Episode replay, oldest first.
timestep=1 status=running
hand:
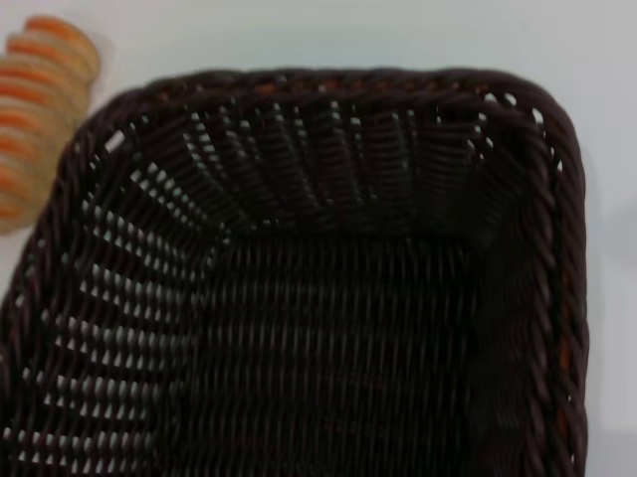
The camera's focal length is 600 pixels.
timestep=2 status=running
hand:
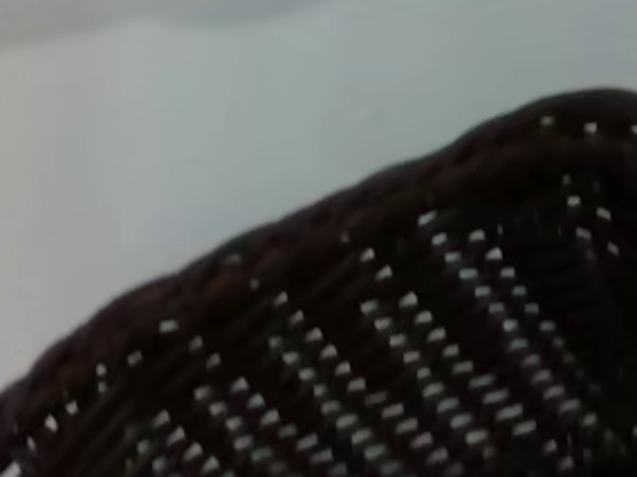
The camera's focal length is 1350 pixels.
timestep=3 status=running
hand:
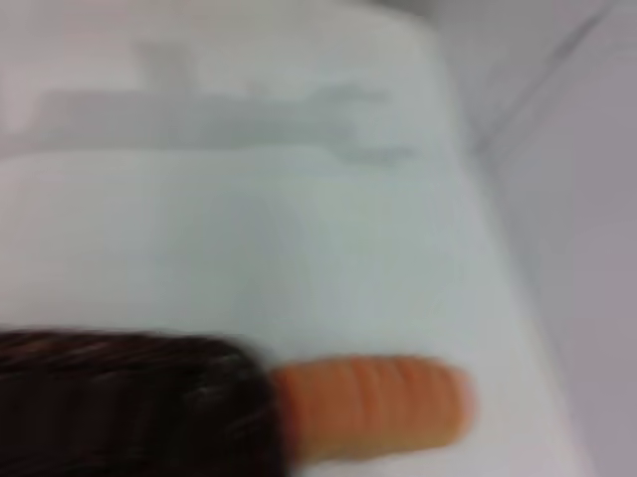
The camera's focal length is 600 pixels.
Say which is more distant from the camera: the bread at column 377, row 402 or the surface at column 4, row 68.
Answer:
the surface at column 4, row 68
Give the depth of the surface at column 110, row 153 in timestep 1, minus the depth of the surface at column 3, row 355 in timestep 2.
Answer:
-142 mm
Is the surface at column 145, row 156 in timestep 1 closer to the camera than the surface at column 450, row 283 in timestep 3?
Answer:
yes
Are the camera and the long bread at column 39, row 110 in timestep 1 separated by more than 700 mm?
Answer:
no
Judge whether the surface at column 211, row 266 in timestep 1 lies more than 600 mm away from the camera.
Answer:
no
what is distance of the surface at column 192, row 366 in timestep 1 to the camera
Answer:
about 296 mm
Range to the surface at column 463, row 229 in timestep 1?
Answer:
about 279 mm
